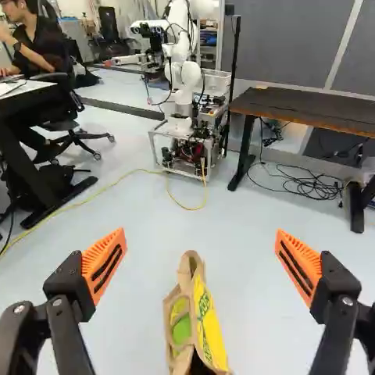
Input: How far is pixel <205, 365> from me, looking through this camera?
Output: about 52.0cm
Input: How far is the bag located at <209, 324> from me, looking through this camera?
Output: about 66.7cm
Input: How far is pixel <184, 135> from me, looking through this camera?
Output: about 136.2cm
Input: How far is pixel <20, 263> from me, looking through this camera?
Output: about 109.1cm
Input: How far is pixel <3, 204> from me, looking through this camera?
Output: about 151.0cm
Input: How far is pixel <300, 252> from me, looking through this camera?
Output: about 13.3cm
